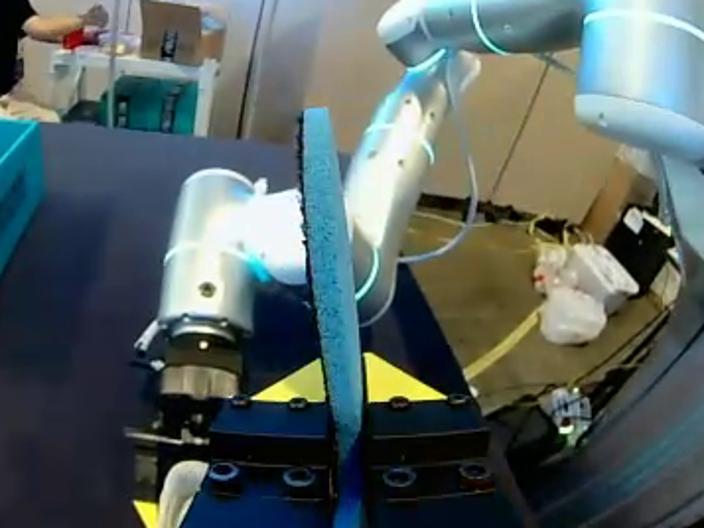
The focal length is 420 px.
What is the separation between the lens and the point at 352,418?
0.303 feet

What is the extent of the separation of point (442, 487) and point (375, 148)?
18.15 inches

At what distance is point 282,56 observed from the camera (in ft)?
5.949

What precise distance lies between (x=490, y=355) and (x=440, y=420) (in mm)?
1741

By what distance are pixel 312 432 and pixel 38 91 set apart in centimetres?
213.5

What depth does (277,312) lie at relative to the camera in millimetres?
561

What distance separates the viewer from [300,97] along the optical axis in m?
1.971

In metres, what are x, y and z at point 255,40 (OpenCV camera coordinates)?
(-0.465, -1.045, 1.730)

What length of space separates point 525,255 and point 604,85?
234.9cm

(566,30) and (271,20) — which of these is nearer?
(566,30)

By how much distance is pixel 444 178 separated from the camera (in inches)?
97.61

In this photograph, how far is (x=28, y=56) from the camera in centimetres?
131.3

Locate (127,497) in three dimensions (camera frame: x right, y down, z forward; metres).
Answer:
(-0.209, 0.233, 0.311)

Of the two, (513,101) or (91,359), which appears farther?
(513,101)

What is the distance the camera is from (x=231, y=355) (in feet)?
1.136

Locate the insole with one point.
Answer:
(326, 288)

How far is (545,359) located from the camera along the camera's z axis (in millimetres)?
1744

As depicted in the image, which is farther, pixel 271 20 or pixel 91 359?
pixel 271 20
